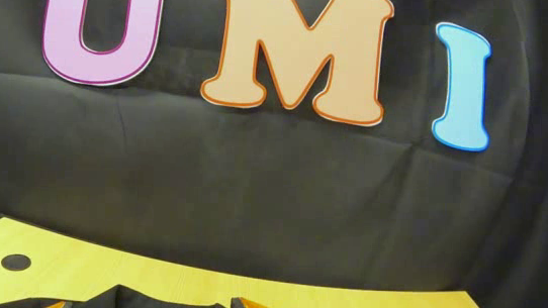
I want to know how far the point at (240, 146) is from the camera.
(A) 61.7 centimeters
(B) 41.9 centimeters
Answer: A
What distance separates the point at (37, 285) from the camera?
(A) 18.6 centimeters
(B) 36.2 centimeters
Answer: B
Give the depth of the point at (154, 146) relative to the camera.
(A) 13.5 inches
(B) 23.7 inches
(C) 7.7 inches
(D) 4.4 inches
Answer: B
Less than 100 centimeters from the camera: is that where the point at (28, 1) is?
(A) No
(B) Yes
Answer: B
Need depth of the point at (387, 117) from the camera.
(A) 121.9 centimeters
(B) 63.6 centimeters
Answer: B
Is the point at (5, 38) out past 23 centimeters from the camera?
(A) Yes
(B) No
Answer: A
